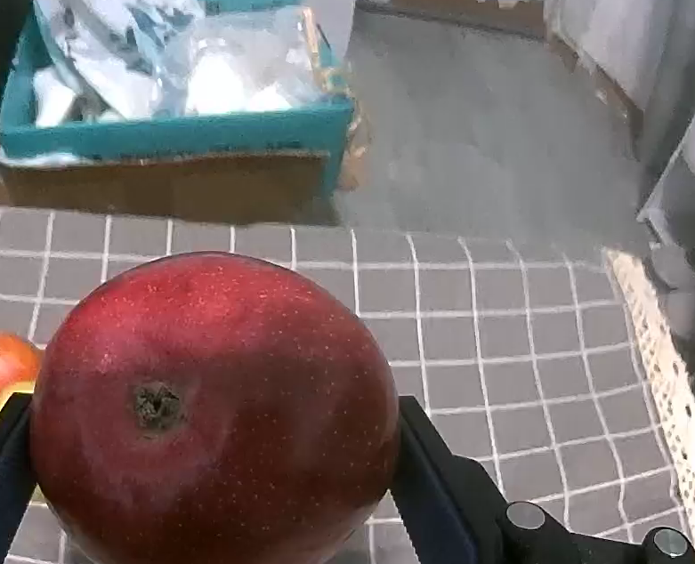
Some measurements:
For the spot at (523, 531) versus the spot at (648, 8), closer to the camera is the spot at (523, 531).
The distance from the camera to the spot at (529, 44) comes out to 1.638 m.
The distance between the lens and the spot at (407, 436) is 0.102 m.
The 3D distance between the spot at (27, 81) and the spot at (523, 531) comes to 0.618 m.
The camera sees the spot at (309, 214) at a depth of 0.680 m.
